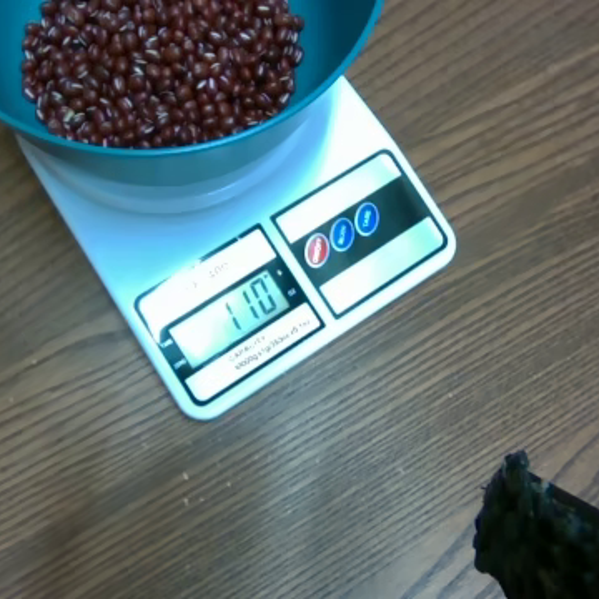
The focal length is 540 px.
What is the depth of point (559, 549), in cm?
7.7
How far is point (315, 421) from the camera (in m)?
0.25
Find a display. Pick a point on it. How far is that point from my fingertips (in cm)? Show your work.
Where the fingertips would meet: pixel (231, 492), depth ≈ 9.5 cm
Display: pixel (252, 305), depth ≈ 24.1 cm
Ahead = object depth − fingertip depth = 24.1 − 9.5 = 14.6 cm
Right of the fingertips ≈ 0.8 cm
Down from the fingertips ≈ -3.2 cm
Total distance = √(ahead² + right² + down²) = √(14.6² + 0.8² + (-3.2)²) = 15.0 cm
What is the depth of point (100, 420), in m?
0.24
